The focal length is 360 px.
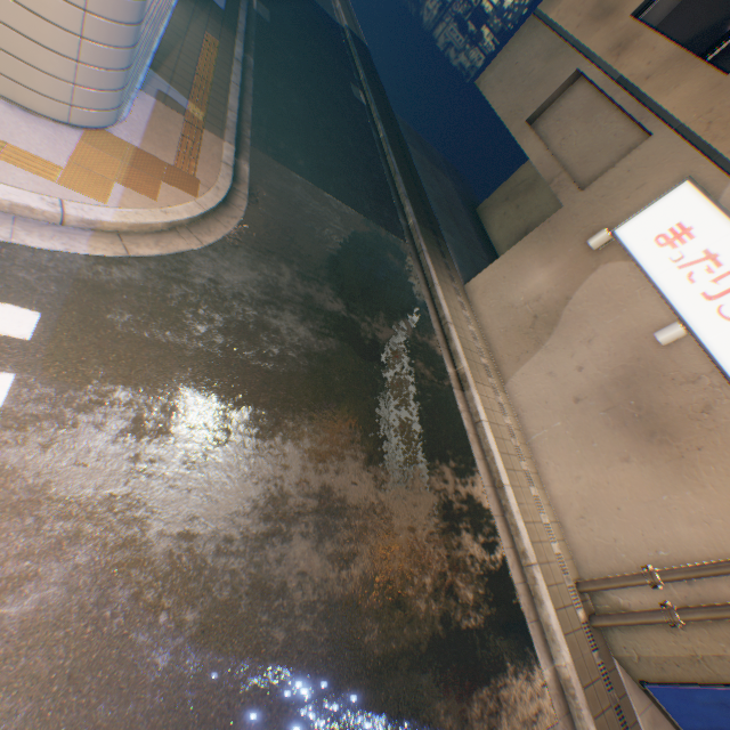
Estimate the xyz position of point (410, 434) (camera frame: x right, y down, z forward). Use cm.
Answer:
(79, 121, 643)

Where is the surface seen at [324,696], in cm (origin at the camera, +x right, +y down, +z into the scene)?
(-39, 323, 356)

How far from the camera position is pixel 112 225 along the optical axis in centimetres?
456

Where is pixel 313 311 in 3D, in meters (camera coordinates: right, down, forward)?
(-0.92, -0.94, 6.44)

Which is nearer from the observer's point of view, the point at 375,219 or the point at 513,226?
the point at 375,219

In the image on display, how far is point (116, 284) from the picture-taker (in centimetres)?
436

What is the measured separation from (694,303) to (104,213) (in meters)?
9.51

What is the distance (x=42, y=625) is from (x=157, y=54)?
9.24 meters

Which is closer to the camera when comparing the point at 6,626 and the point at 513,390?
the point at 6,626

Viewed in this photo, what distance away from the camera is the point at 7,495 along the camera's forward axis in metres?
2.88

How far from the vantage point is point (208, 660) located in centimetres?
314

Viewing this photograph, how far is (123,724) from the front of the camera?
8.72ft

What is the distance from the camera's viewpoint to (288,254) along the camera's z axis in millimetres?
6820

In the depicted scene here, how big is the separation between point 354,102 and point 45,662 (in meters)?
18.0

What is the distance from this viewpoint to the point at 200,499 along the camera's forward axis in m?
3.75

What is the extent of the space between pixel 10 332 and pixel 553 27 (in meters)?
15.6

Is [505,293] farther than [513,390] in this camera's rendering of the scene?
Yes

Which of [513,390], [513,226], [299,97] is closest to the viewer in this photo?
[513,390]

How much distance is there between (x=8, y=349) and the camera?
11.0 ft

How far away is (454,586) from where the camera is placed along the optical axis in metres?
5.30

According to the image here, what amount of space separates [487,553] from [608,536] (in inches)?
109

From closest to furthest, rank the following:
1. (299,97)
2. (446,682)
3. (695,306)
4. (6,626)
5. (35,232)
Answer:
(6,626)
(35,232)
(446,682)
(695,306)
(299,97)

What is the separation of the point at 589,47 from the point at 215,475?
1400 centimetres
